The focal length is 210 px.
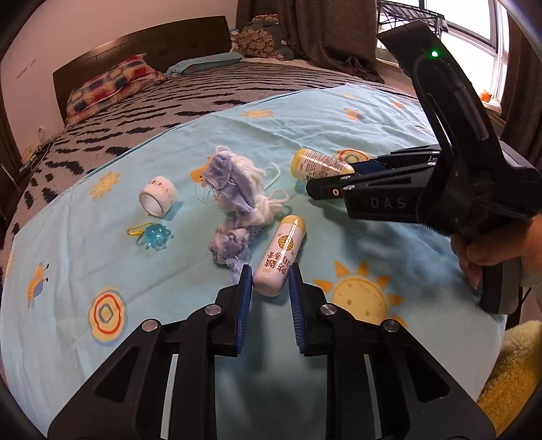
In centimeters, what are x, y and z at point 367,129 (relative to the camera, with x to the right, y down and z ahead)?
(15.3, -14.2, 28.6)

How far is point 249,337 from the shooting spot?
0.362 feet

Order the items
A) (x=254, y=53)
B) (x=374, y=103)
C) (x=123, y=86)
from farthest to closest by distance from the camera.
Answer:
(x=254, y=53) → (x=123, y=86) → (x=374, y=103)

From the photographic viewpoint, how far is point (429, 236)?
14.6 centimetres

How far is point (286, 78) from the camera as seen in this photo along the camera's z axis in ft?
2.106

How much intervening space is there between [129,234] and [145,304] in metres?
0.080

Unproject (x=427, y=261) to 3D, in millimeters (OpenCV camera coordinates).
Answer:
(126, 35, 131)

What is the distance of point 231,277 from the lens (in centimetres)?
13.7

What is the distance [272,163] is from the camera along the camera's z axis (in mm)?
228

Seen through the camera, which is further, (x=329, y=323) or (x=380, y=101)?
(x=380, y=101)

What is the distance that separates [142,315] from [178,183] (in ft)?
0.485

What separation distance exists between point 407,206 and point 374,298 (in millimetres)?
73

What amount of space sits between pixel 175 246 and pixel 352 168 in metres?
0.162

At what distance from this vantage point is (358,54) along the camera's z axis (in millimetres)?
828

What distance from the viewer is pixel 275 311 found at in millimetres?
122

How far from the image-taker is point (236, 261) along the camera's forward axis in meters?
0.133

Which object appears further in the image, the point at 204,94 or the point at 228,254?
the point at 204,94

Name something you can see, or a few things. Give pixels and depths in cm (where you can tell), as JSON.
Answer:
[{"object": "yellow towel", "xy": [508, 379]}, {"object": "yellow chain", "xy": [135, 232]}, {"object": "light-blue blanket", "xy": [153, 305], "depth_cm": 12.1}, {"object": "yellow cap", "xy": [294, 222], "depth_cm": 14.5}, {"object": "striped bedspread", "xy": [204, 94], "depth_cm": 51.5}]
